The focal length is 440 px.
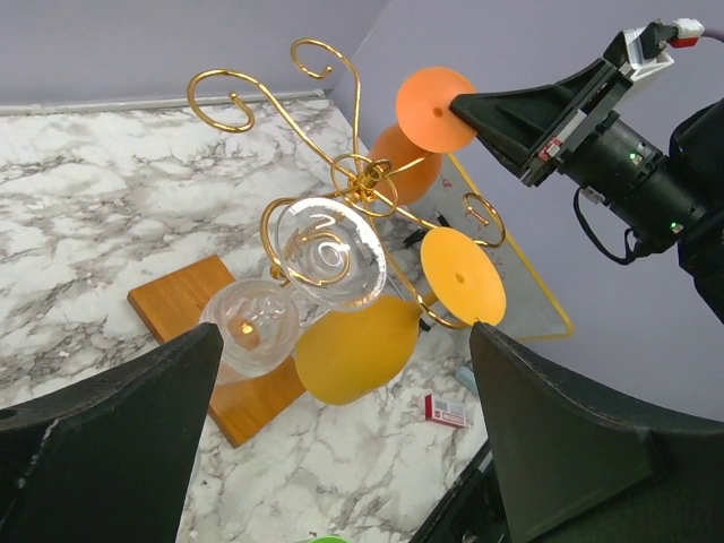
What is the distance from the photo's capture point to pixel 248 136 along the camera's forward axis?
74.7 centimetres

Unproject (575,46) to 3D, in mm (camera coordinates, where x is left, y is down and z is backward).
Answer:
(-314, -345, -658)

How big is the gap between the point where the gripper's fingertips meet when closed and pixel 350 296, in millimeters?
98

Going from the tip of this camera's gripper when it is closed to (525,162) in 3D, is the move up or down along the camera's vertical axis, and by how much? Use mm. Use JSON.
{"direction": "up", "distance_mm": 111}

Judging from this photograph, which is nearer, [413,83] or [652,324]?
[413,83]

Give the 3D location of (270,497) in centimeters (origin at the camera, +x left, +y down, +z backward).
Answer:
(10.6, 24.7, -49.4)

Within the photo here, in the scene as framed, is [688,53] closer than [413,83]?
No

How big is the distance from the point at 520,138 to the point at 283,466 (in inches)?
17.02

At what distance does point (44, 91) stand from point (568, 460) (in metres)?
0.708

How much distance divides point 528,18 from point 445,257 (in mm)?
591

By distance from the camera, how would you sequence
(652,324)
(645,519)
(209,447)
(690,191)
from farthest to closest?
(652,324) → (209,447) → (690,191) → (645,519)

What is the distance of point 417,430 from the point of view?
2.137ft

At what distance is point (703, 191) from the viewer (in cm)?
32.9

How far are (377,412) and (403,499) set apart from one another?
0.383 feet

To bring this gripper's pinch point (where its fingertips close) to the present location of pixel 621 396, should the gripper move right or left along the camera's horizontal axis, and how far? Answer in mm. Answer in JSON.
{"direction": "right", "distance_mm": 57}

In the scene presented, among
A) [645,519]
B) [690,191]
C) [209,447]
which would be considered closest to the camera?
[645,519]

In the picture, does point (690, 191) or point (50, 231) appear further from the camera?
point (50, 231)

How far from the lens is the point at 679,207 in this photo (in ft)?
1.090

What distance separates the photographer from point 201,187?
0.644 metres

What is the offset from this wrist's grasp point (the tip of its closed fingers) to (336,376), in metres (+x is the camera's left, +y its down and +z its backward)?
(0.017, 0.060, -0.205)

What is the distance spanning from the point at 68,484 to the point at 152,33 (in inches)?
26.04

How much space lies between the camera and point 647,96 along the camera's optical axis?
2.028 ft

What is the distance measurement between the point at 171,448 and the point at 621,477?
9.9 centimetres

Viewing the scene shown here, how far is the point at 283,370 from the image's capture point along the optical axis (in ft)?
1.816

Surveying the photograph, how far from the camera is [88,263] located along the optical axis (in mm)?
504

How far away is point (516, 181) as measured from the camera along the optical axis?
787 millimetres

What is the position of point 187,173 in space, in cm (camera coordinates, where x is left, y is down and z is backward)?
(25.9, -15.0, -64.1)
